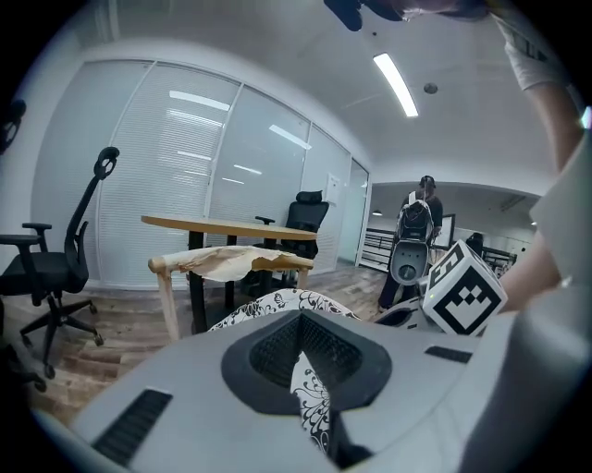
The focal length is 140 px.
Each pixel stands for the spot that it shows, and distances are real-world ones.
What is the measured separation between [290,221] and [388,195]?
2868mm

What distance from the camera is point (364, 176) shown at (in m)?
2.831

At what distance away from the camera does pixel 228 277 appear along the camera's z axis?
0.908ft

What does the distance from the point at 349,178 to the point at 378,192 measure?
4.319 ft

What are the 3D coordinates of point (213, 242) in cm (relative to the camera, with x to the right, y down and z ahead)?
(-81.4, 4.3, 123.7)

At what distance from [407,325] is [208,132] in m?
1.777

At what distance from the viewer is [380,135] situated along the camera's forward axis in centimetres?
275.4

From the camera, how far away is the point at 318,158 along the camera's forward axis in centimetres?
191.3

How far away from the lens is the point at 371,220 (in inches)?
130.44

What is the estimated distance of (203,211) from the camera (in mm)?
1181

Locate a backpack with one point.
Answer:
(417, 222)

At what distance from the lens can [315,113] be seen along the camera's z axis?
1745mm

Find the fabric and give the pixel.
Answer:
[310, 403]

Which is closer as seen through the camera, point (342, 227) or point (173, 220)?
point (173, 220)

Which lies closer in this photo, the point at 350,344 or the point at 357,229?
the point at 350,344

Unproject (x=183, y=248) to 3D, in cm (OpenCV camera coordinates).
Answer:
(-106.9, 9.4, 110.2)

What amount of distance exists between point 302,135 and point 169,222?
1.992m

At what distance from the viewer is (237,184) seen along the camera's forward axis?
1.325 metres

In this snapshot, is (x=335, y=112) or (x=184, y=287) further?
(x=335, y=112)
